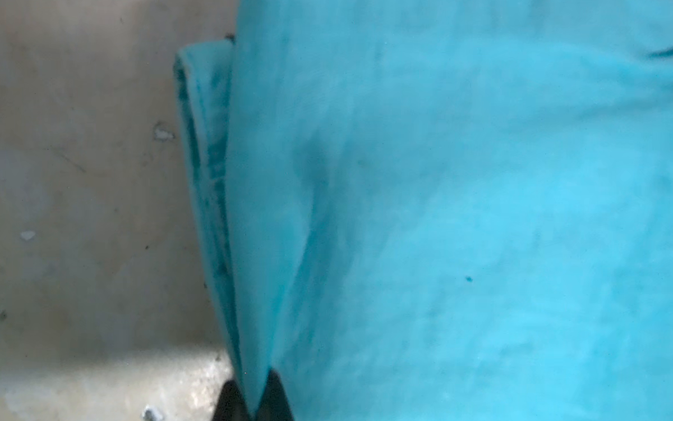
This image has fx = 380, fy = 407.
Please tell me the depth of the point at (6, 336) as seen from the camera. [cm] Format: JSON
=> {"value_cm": 9.4}
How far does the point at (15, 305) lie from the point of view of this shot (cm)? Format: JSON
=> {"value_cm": 9.3}
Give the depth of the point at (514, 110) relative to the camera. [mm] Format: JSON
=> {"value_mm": 101}
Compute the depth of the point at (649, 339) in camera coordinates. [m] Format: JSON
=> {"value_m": 0.119}
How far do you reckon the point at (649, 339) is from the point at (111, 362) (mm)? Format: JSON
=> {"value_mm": 146}
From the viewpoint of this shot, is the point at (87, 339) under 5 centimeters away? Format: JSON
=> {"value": false}
